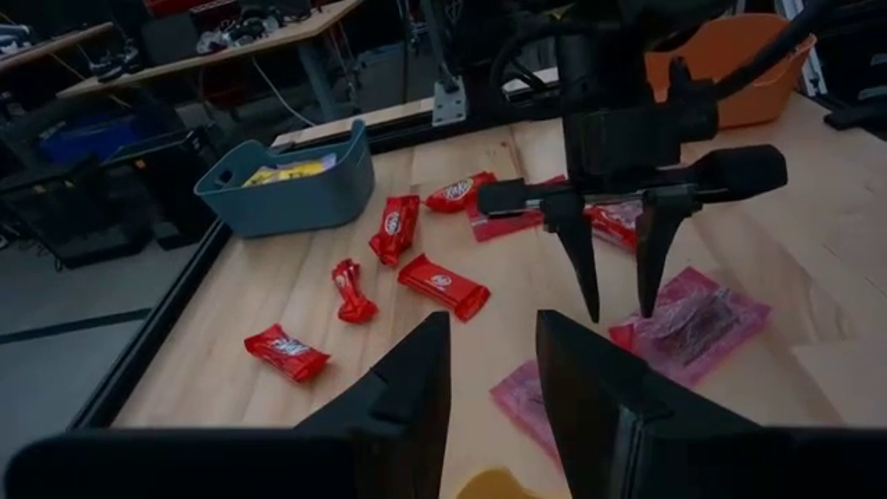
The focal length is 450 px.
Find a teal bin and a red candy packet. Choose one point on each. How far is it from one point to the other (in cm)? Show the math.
Teal bin: pixel (315, 201), depth ≈ 51.0 cm
Red candy packet: pixel (392, 240), depth ≈ 45.8 cm
Difference across the image ≈ 10.5 cm
Depth difference = 51.0 - 45.8 = 5.2 cm
Straight-line distance = sqrt(difference across the image^2 + depth difference^2) = sqrt(10.5^2 + 5.2^2) = 11.7 cm
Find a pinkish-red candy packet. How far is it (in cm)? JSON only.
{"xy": [516, 394], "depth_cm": 30.7}
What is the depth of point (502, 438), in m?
0.288
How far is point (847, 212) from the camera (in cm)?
36.2
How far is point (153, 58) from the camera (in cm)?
251.1
